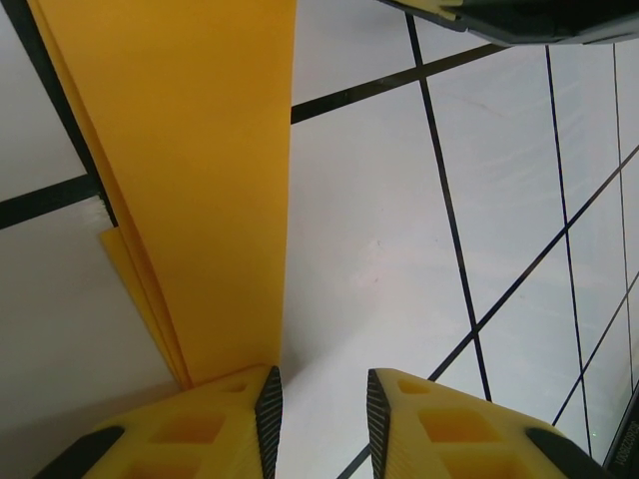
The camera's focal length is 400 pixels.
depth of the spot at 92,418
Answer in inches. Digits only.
2.9
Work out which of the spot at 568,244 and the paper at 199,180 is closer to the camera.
paper at 199,180
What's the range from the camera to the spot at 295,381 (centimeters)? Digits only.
10.2
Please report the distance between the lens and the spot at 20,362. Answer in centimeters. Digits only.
6.5
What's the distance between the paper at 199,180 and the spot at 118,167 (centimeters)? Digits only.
1.5
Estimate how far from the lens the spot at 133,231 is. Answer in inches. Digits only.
2.9
